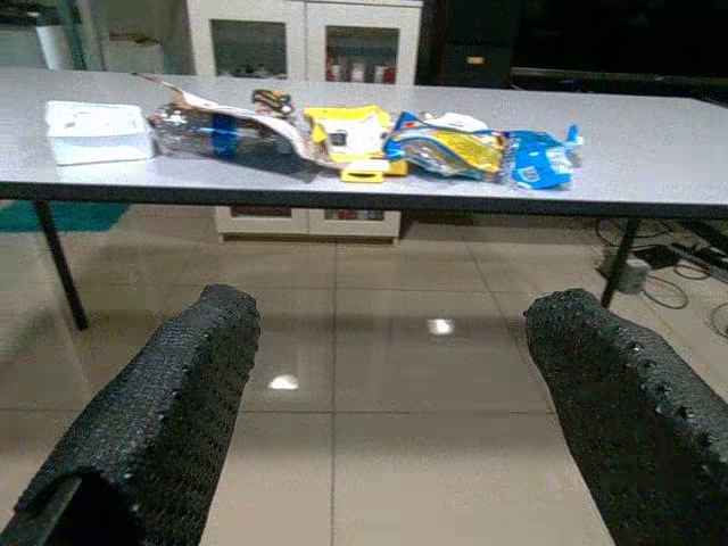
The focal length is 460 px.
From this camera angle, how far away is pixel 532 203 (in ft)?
1.580

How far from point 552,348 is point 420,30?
58.93 inches

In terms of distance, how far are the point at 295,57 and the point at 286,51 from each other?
0.032m

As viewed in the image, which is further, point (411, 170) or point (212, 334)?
point (411, 170)

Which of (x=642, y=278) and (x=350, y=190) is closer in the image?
(x=350, y=190)

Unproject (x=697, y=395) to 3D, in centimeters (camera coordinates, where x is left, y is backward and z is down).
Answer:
(-4.7, -6.4, 1.8)

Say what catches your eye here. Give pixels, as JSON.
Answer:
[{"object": "glass-fronted cabinet", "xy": [313, 47]}]

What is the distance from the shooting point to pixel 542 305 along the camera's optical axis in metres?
0.098

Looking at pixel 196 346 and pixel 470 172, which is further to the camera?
pixel 470 172

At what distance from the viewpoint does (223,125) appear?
0.512 m

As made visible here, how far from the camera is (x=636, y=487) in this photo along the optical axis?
6.9 centimetres

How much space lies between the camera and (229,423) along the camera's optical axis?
8.4 cm

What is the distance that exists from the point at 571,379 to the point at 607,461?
0.016m

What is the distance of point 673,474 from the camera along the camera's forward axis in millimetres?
62

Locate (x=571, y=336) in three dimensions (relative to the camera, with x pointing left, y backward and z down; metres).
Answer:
(-0.040, -0.087, 0.013)

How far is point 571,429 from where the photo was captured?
88 millimetres

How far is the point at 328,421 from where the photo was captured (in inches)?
41.04

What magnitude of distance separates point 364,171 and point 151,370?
0.441 m
